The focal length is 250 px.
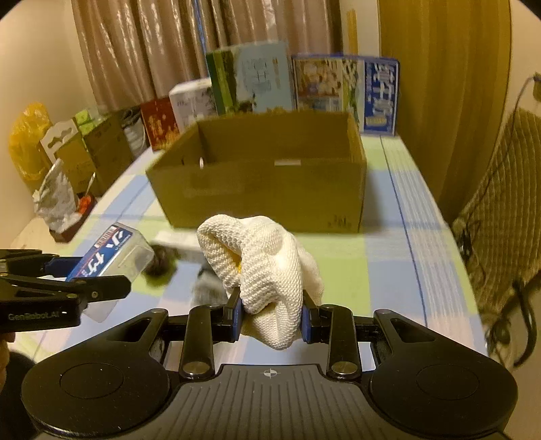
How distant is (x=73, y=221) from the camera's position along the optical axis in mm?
919

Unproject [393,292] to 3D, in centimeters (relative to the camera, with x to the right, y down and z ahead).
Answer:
(16.6, 7.9, 30.8)

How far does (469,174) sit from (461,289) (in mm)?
750

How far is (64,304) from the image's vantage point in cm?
10.4

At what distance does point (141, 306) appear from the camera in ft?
1.104

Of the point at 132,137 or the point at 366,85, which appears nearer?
the point at 366,85

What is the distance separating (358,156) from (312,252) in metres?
0.160

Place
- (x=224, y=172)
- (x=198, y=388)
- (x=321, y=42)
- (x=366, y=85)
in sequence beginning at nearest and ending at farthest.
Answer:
(x=198, y=388) < (x=224, y=172) < (x=366, y=85) < (x=321, y=42)

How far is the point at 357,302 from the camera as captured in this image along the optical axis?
308mm

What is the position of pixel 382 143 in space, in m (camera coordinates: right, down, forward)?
(0.300, -0.245, 0.602)

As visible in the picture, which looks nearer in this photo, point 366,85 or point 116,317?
point 116,317

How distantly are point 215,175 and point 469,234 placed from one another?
0.783 m

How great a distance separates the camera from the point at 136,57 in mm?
1202

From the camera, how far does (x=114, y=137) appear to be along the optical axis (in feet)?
3.984

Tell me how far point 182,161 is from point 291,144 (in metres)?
0.231

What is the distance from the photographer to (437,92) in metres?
0.570

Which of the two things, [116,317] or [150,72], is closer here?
[116,317]

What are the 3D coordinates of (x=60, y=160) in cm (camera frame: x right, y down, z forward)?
(-104.4, -36.6, 88.4)

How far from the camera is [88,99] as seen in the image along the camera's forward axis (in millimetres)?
1439

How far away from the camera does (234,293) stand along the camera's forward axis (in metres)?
0.127

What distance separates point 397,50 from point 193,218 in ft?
2.333

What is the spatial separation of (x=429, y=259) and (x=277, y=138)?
380mm

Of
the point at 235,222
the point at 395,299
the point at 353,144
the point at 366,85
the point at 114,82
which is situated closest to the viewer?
the point at 235,222
